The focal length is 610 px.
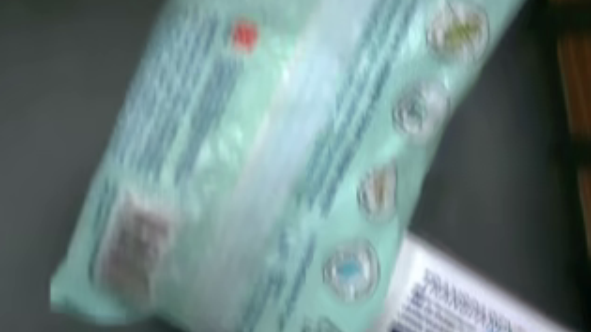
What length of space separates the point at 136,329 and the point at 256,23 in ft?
0.29

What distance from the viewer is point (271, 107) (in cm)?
13.6

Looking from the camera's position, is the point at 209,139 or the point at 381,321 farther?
the point at 381,321

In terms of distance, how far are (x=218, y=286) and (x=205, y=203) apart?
1.9 cm

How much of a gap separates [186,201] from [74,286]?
1.65 inches

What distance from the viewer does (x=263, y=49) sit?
136 millimetres

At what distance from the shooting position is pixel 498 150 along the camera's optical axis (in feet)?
0.59

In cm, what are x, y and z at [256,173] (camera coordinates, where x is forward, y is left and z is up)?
(13.6, 0.9, -0.2)

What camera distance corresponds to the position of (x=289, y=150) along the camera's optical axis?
136 mm

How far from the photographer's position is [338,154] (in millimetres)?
136

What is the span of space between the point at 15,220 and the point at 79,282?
0.02m

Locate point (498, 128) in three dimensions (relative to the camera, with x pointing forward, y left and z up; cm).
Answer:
(18.0, -5.4, 1.0)

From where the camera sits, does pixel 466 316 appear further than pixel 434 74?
Yes

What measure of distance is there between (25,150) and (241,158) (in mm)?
59

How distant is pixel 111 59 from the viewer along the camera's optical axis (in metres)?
0.15

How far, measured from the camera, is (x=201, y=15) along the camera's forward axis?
14.0cm

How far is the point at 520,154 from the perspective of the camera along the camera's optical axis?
181mm

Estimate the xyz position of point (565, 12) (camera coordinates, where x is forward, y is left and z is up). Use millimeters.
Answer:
(162, -65, 38)

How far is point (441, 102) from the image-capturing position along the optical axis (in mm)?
140

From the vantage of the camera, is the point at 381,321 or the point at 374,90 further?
the point at 381,321
